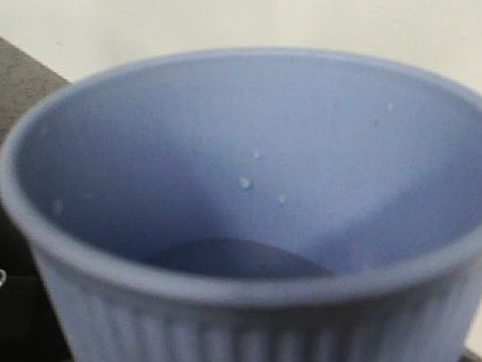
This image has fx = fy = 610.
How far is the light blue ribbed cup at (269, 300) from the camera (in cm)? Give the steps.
Actual size ≈ 6.1 cm
Edges: (52, 300), (478, 300)
Size in pixels = 478 - 52 = 426 px
Distance = focal length * actual size / size in pixels = 610 * 6.1 / 426 = 8.7 cm
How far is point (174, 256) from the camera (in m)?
0.145
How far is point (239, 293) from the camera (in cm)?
7.1
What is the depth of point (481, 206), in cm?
10.5
